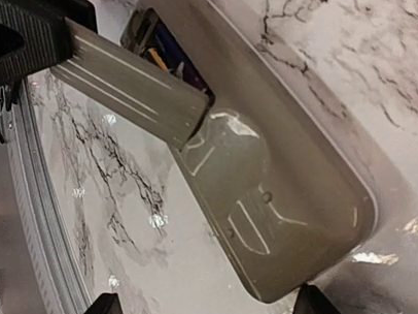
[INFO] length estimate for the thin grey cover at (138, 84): 4.6 centimetres
